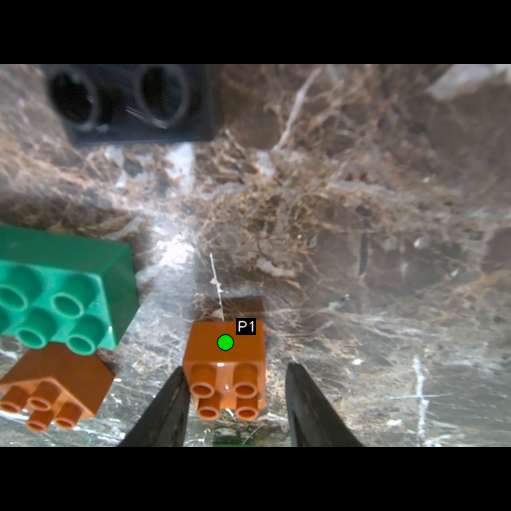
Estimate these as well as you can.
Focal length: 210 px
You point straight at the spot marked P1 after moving 0.6 cm left and 1.8 cm up.
